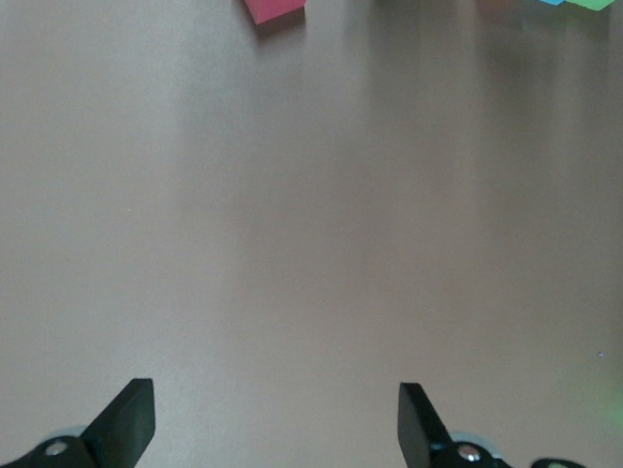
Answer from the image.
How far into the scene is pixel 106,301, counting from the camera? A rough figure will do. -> I'd estimate 41 centimeters.
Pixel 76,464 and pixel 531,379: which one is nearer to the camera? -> Pixel 76,464 sits closer.
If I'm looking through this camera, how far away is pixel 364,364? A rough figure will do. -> Around 47 centimeters.
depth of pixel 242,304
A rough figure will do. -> Depth: 44 centimeters.
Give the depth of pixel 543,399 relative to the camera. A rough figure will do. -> I'd estimate 52 centimeters.
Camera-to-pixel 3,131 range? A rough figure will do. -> The camera is 39 centimeters from pixel 3,131.
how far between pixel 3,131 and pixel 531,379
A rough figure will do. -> Just about 65 centimeters.
